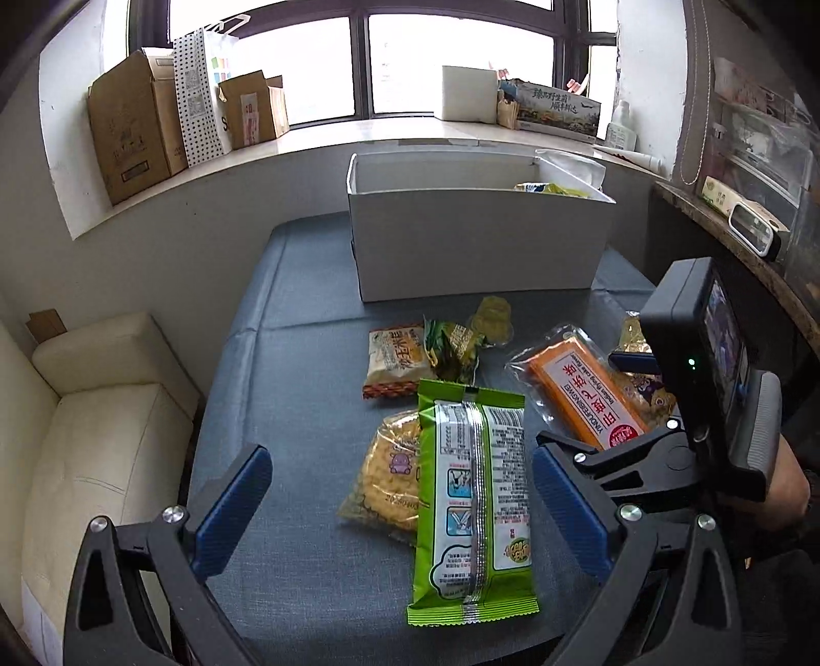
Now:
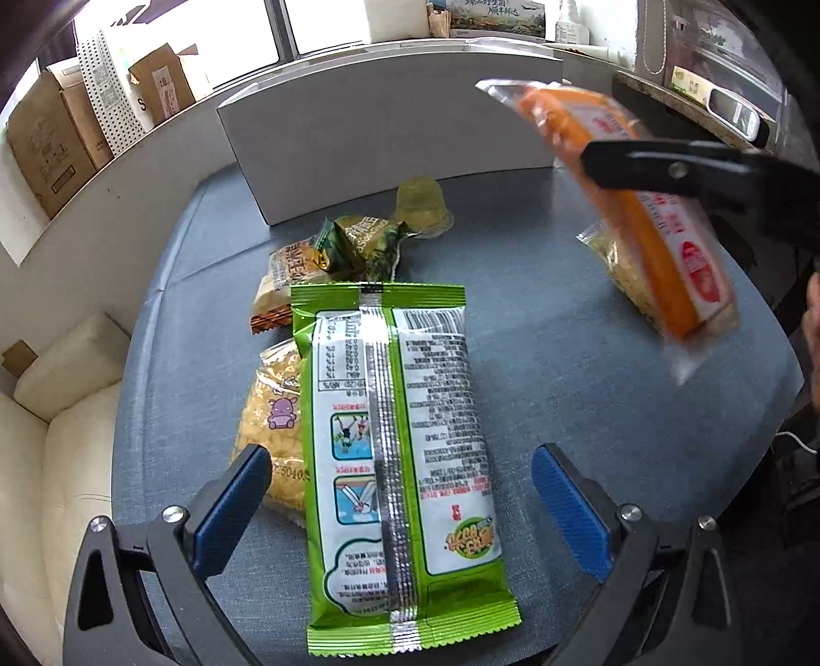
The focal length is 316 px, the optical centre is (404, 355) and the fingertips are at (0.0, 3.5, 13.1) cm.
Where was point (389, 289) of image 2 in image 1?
[481, 392]
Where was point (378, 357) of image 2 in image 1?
[477, 437]
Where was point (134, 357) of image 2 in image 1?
[228, 385]
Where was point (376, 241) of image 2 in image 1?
[470, 351]
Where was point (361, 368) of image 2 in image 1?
[467, 443]
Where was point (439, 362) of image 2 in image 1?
[510, 444]
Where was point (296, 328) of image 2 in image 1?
[420, 408]
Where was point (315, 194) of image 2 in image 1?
[409, 286]
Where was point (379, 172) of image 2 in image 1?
[462, 279]
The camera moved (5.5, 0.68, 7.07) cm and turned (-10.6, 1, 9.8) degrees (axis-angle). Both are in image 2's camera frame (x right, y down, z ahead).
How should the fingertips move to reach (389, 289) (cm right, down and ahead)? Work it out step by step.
Match in image 1: (481, 392)
Lens distortion: small
With the camera's turn undone = (481, 392) rotated by (10.6, -1, -9.8) degrees = (475, 320)
Disparity in x = 475 - 389 = 86 px
Pixels from centre = 475 - 404 = 71 px
Depth = (focal length · move right - pixels from centre · move ahead) / disparity = (316 · 5.5 - 71 · 7.07) / 86 = (1738 - 501.97) / 86 = 1236.03 / 86 = 14.4 cm
Right of the camera = (x - centre x) · depth / focal length = (389 - 404) · 14.4 / 316 = -0.7 cm
Down from the camera = (y - centre y) · depth / focal length = (289 - 355) · 14.4 / 316 = -3.0 cm
Offset = (right, down, depth) - fingertips = (-0.7, -3.0, 14.4) - (0.0, 3.5, 13.1) = (-0.7, -6.5, 1.3) cm
Between the fingers? no
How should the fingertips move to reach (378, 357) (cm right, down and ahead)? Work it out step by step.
Match in image 1: (477, 437)
Lens distortion: small
With the camera's turn undone = (477, 437) rotated by (10.6, -1, -9.8) degrees = (477, 364)
Disparity in x = 477 - 378 = 99 px
Pixels from centre = 477 - 404 = 73 px
Depth = (focal length · move right - pixels from centre · move ahead) / disparity = (316 · 5.5 - 73 · 7.07) / 99 = (1738 - 516.11) / 99 = 1221.89 / 99 = 12.3 cm
Right of the camera = (x - centre x) · depth / focal length = (378 - 404) · 12.3 / 316 = -1.0 cm
Down from the camera = (y - centre y) · depth / focal length = (357 - 355) · 12.3 / 316 = 0.1 cm
Offset = (right, down, depth) - fingertips = (-1.0, 0.1, 12.3) - (0.0, 3.5, 13.1) = (-1.0, -3.4, -0.8) cm
Between the fingers? no
